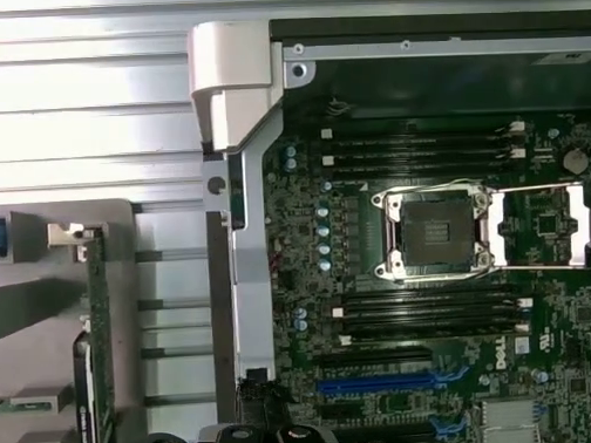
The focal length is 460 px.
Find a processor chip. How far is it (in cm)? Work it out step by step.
Pixel: (436, 227)
Opposite edges: (401, 231), (474, 229)
Apparent size = √((474 - 401)² + (231 - 229)²) = 73 px
Real size ≈ 5.8 cm
Distance from the camera = focal length × real size / apparent size = 460 × 5.8 / 73 = 36.5 cm
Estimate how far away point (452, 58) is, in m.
0.217
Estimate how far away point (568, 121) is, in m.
0.363
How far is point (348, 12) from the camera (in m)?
0.371
